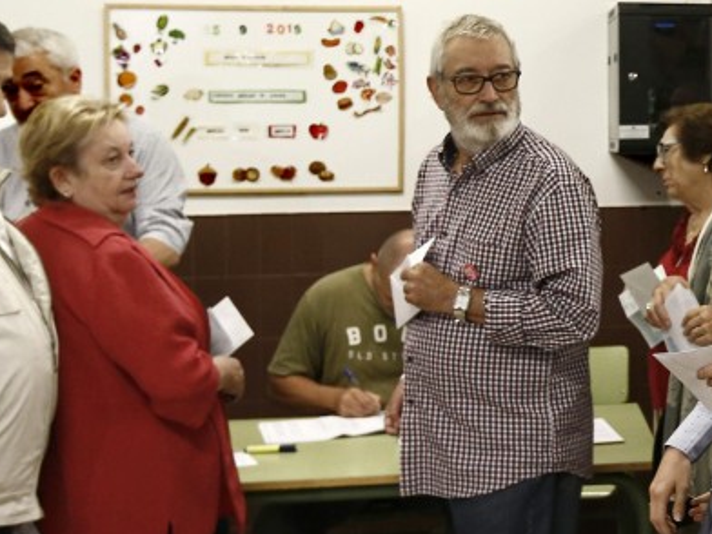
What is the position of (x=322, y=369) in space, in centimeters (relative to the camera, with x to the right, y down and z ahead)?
(-11, 34, 451)

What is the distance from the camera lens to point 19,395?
2.71 m

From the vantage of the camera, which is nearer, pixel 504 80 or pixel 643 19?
pixel 504 80

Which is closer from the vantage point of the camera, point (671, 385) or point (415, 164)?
point (671, 385)

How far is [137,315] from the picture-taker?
2955 millimetres

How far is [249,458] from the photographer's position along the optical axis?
3.78 metres

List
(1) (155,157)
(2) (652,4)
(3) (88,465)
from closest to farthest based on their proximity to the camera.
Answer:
1. (3) (88,465)
2. (1) (155,157)
3. (2) (652,4)

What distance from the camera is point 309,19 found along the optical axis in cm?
522

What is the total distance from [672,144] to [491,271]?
1158 mm

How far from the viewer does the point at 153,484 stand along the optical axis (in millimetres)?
3007

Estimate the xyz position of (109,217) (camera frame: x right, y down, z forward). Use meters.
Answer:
(-0.56, -0.11, 3.16)

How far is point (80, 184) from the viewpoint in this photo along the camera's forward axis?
3105mm

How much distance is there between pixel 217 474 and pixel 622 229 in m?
2.71

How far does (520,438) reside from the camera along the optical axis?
3148mm

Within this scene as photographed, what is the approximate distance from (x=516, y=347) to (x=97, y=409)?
3.16 feet

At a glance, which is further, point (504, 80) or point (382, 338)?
point (382, 338)

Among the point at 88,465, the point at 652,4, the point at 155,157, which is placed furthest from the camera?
the point at 652,4

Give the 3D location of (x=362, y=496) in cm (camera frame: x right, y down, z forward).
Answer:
(2, 61, 359)

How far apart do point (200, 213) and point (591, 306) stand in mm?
2378

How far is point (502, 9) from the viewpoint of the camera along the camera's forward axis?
5.29 meters

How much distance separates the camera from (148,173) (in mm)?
4165

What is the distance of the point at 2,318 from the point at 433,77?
1.23 m

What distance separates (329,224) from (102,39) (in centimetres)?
109
